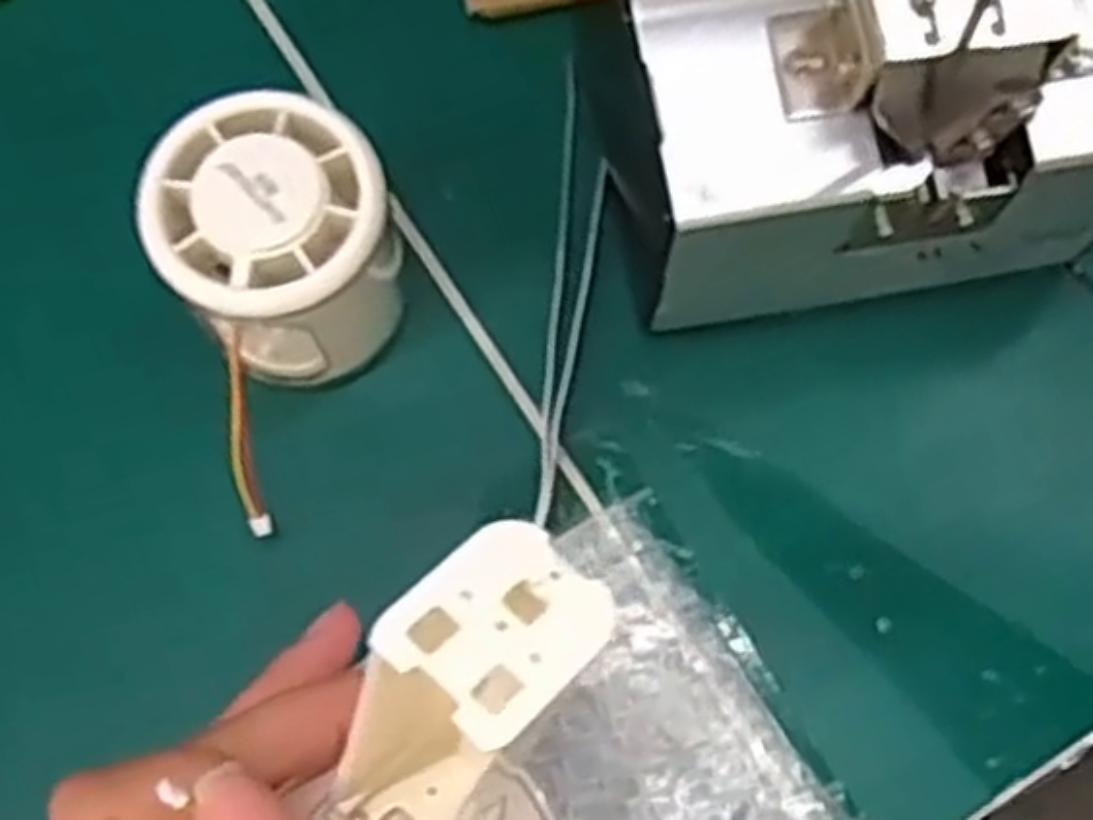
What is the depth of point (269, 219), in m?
0.32
